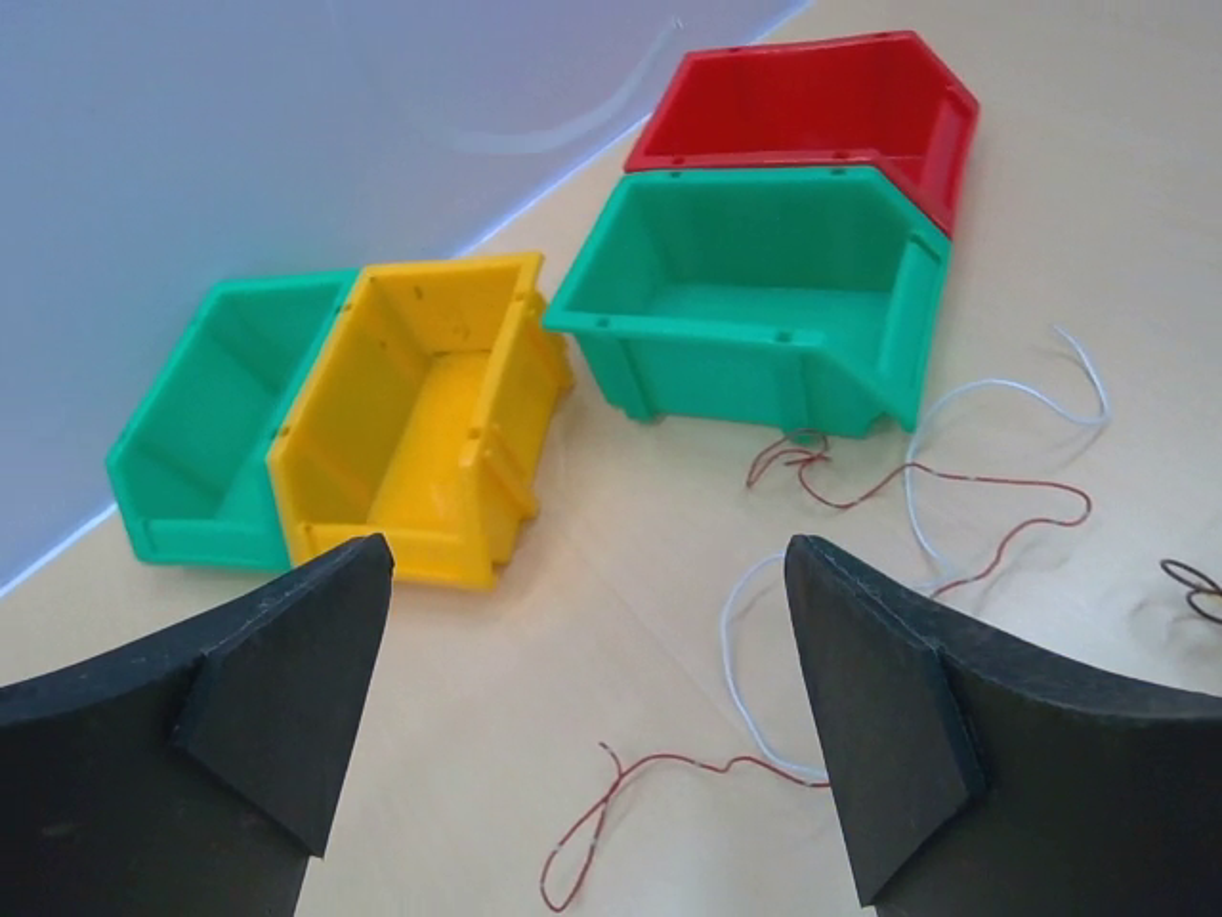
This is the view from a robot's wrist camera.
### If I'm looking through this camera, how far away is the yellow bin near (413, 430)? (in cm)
Roughly 46.8 cm

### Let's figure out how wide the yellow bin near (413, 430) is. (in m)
Roughly 0.134 m

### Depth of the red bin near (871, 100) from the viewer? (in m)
Roughly 0.453 m

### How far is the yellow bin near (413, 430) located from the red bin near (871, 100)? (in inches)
Roughly 13.7 in

